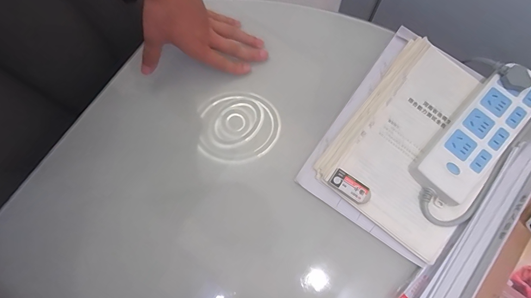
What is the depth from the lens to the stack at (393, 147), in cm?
45.1
